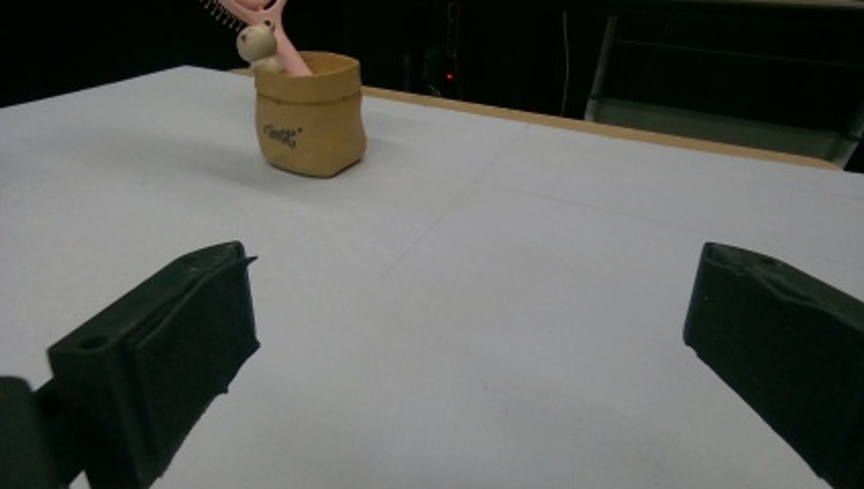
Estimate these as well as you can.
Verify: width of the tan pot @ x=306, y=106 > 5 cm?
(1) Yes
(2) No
(1)

